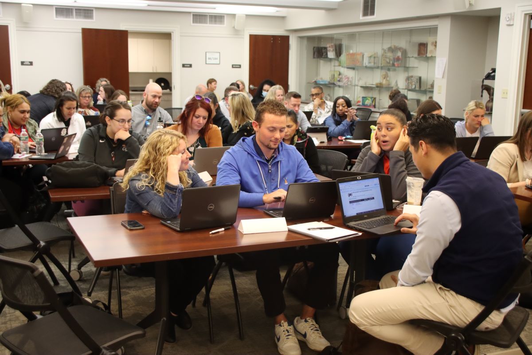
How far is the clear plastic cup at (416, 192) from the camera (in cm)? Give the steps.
Endpoints: (415, 177), (415, 205)
Real size ≈ 16.2 cm
Apparent size = 205 − 177 = 28 px
Focal length ≈ 540 px
Distance = focal length × real size ÷ apparent size = 540 × 16.2 ÷ 28 = 312.4 cm
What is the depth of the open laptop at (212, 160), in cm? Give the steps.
Endpoints: (195, 149), (228, 149)
Real size ≈ 26.2 cm
Apparent size = 228 − 195 = 33 px
Distance = focal length × real size ÷ apparent size = 540 × 26.2 ÷ 33 = 428.7 cm
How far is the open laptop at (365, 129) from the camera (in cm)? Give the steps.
Endpoints: (355, 125), (376, 125)
Real size ≈ 25.5 cm
Apparent size = 376 − 355 = 21 px
Distance = focal length × real size ÷ apparent size = 540 × 25.5 ÷ 21 = 655.7 cm
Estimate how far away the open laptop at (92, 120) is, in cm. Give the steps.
Endpoints: (83, 117), (100, 117)
Real size ≈ 20.5 cm
Apparent size = 100 − 83 = 17 px
Distance = focal length × real size ÷ apparent size = 540 × 20.5 ÷ 17 = 651.2 cm
